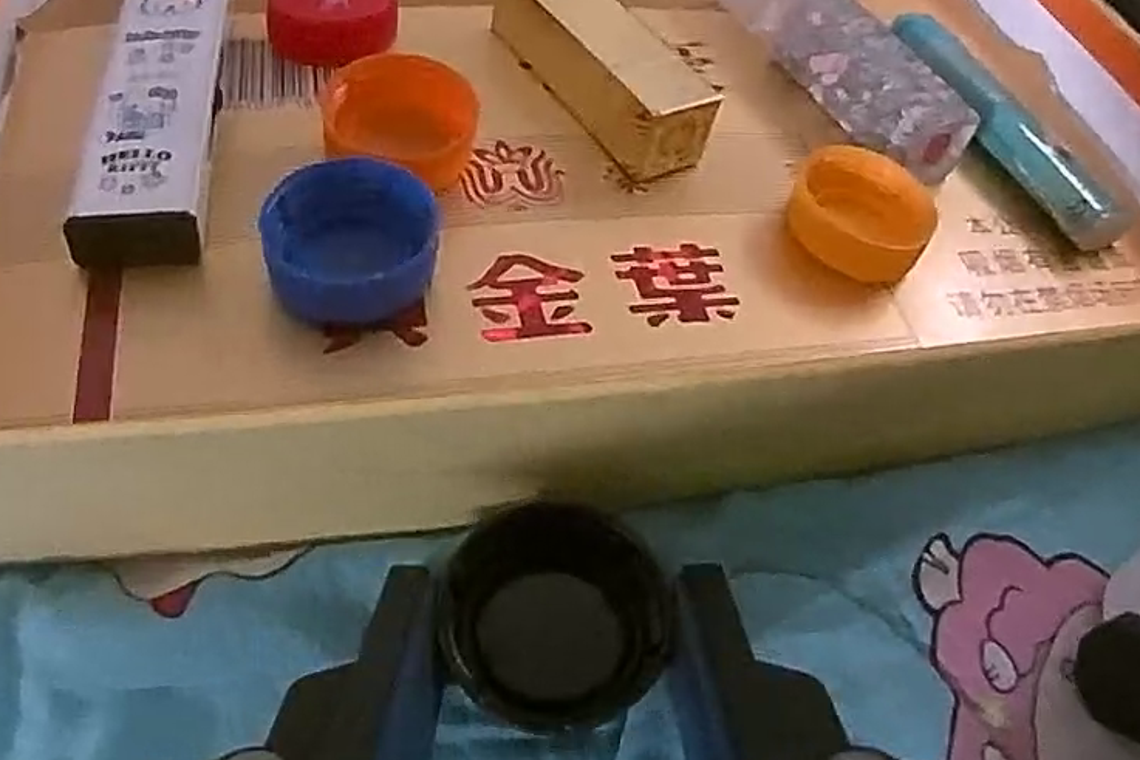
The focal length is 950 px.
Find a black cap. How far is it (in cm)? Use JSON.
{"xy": [557, 638], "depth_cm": 11.9}
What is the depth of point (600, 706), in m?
0.11
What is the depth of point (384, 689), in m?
0.09
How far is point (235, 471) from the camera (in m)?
0.11
